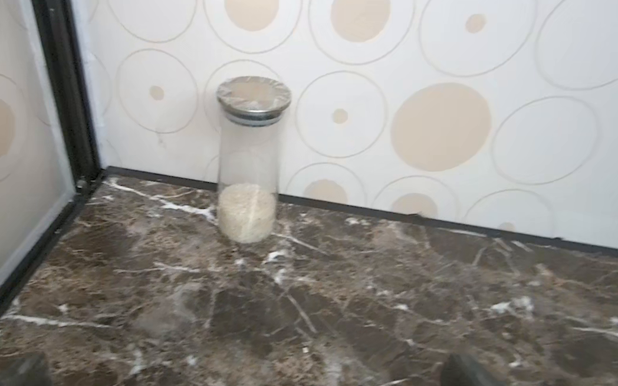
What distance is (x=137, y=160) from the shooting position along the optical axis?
1.654ft

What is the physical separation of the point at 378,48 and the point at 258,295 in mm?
265

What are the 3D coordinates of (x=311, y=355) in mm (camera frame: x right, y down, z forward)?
(-2, 124, 348)

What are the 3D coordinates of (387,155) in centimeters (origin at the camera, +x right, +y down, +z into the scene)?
(8.9, -4.4, 49.5)

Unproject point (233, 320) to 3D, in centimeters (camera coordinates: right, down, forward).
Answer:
(-6.9, 10.5, 35.7)

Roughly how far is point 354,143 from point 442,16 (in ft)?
0.517

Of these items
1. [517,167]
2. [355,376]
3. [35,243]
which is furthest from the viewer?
[517,167]

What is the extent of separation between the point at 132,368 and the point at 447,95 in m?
0.393

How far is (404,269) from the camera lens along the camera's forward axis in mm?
435

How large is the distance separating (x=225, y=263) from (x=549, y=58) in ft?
1.233

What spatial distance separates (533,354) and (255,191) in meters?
0.277

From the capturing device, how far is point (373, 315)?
0.388 meters

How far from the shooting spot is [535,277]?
0.456 m

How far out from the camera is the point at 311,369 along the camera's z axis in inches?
13.31

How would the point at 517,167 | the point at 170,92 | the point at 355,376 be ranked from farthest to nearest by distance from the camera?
the point at 517,167 → the point at 170,92 → the point at 355,376

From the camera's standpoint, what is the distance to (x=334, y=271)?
41.8 cm

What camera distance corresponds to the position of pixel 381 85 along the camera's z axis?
44.5cm

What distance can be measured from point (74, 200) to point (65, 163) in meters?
0.055

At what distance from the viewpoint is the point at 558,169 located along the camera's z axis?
499 mm

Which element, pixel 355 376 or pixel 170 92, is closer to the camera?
pixel 355 376

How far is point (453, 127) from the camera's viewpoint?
0.472 meters

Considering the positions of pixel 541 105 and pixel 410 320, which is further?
pixel 541 105

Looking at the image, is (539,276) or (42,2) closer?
(42,2)
